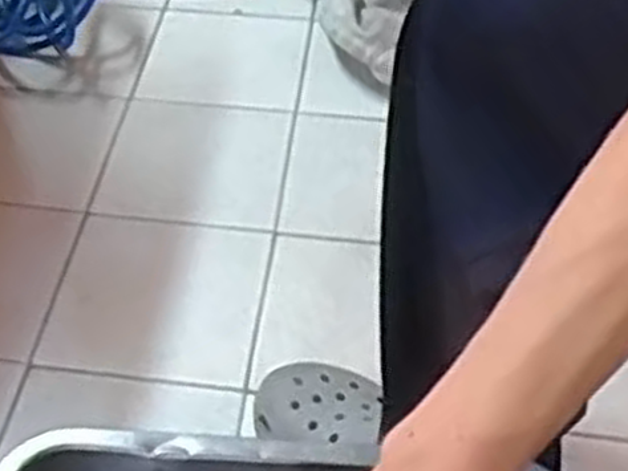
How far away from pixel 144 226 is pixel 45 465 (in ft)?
1.84

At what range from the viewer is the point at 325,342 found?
0.97 metres

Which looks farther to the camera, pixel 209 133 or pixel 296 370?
pixel 209 133

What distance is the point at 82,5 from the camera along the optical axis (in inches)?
50.06

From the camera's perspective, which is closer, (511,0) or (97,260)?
(511,0)

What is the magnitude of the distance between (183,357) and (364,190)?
0.939 ft

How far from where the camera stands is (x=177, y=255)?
104.7cm

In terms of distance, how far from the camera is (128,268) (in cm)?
103.3

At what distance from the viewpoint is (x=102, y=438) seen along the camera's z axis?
531 millimetres

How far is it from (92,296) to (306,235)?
23.1 cm

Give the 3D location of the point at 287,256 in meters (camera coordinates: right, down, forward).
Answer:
(-0.028, 0.021, 1.055)

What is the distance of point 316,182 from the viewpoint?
1.13 meters

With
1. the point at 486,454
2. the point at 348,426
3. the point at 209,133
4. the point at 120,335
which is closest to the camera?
the point at 486,454

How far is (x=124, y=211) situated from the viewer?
3.558ft

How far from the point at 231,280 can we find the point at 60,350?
0.18 meters

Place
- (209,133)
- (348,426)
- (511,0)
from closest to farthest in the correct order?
1. (511,0)
2. (348,426)
3. (209,133)

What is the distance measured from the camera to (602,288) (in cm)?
38.1

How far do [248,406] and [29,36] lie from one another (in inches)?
24.73

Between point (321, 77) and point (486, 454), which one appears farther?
point (321, 77)

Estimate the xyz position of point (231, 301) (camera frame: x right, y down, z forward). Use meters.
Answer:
(-0.081, 0.064, 1.010)

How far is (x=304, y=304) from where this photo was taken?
39.68 inches

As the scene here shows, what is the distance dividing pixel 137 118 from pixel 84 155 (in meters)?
0.10

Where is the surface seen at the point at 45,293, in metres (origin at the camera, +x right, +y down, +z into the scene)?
(-0.264, 0.058, 1.000)
